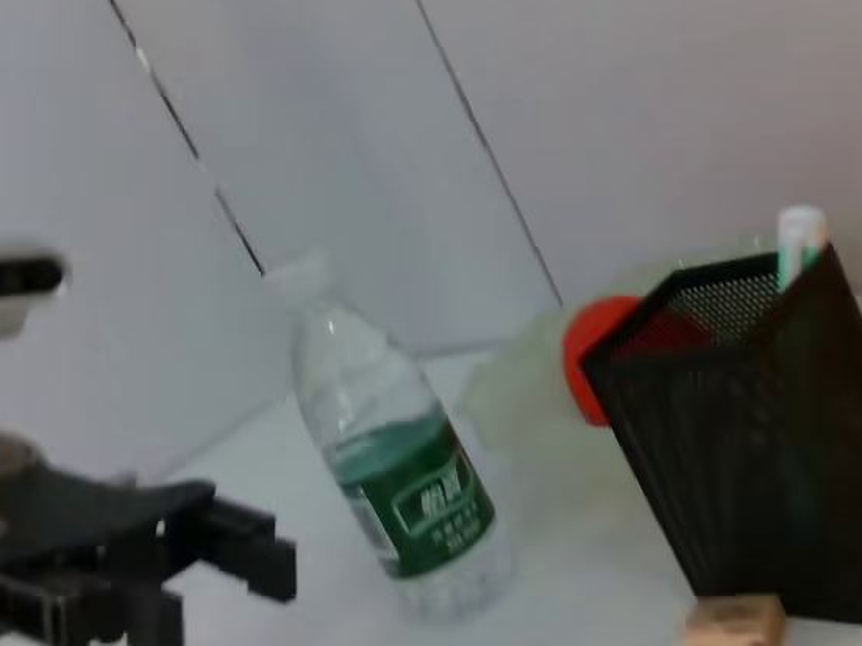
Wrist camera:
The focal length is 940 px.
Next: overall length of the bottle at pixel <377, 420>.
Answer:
About 18 centimetres.
